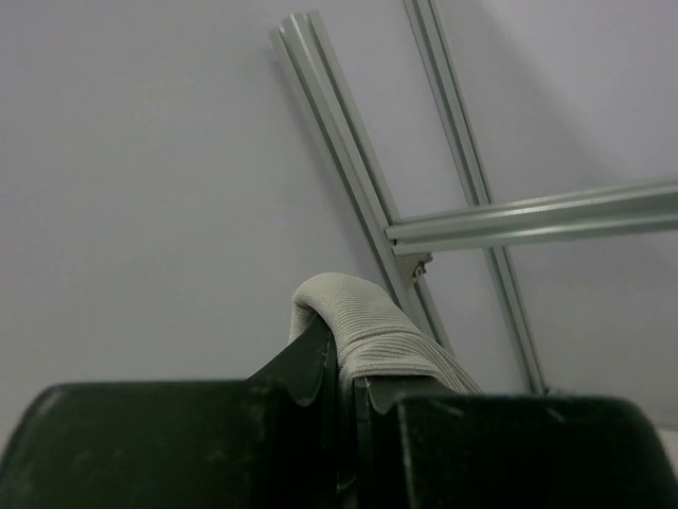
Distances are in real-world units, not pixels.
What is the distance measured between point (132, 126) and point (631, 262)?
644 mm

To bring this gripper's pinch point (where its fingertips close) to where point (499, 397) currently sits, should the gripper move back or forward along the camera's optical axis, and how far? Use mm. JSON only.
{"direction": "back", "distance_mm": 116}

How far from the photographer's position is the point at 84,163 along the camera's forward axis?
288 mm

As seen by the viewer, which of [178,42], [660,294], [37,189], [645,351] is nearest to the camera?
[37,189]

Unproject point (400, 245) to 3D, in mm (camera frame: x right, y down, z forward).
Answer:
(57, -10, 419)

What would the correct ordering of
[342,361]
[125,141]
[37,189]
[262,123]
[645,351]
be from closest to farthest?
[342,361] → [37,189] → [125,141] → [262,123] → [645,351]

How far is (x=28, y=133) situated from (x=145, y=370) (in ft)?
0.59

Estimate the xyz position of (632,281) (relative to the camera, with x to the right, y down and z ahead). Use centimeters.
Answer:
(42.1, 3.8, 59.7)

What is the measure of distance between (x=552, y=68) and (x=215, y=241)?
18.37 inches

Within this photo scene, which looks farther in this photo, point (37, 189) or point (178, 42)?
point (178, 42)

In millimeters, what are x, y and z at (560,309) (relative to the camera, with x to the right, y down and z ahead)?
(362, 90, 686)

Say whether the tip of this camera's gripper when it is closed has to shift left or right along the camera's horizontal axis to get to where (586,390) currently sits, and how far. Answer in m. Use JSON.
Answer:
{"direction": "right", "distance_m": 0.019}

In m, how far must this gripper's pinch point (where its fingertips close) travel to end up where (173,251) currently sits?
0.22

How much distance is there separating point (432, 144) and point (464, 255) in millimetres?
170

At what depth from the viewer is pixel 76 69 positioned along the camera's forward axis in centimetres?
29.1

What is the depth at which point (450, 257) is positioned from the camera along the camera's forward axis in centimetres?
59.6

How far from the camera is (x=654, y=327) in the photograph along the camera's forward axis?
0.61m

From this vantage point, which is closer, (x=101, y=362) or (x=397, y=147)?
(x=101, y=362)

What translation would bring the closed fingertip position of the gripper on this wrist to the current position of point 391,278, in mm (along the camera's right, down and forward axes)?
(49, 6, 294)

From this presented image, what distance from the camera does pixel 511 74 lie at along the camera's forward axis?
0.55 m

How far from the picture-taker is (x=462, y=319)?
61.4 centimetres

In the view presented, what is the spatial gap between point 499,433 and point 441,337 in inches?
18.40

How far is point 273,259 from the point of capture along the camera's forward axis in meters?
0.39

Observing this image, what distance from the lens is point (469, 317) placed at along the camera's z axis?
2.064ft

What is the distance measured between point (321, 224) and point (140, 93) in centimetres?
19.4

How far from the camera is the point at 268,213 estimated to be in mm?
386
